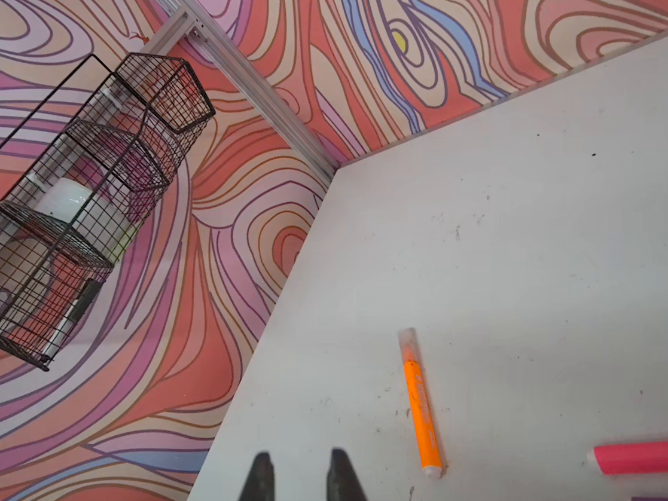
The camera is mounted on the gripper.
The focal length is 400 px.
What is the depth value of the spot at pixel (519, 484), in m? 0.298 m
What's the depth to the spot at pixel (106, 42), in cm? 57.6 cm
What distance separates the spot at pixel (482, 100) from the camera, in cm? 61.8 cm
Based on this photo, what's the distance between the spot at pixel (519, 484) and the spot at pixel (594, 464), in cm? 4.9 cm
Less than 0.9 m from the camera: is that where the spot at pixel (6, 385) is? yep
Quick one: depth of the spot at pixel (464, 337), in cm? 39.4 cm
